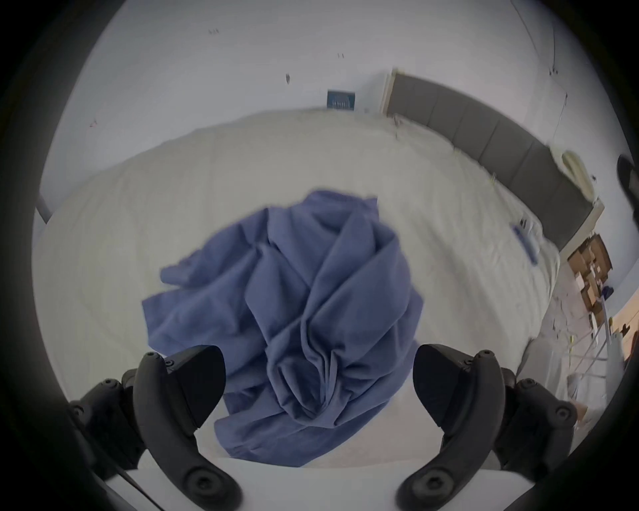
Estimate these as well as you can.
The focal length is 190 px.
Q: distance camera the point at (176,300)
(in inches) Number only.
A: 6.2
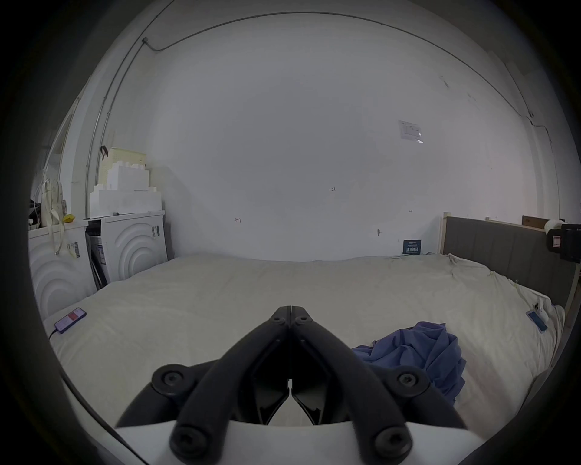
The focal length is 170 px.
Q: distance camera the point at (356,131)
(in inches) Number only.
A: 40.1
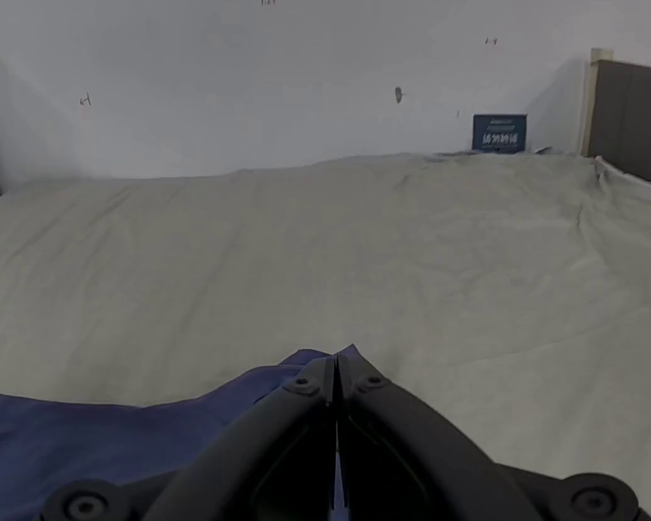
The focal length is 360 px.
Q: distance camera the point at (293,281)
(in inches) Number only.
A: 19.8
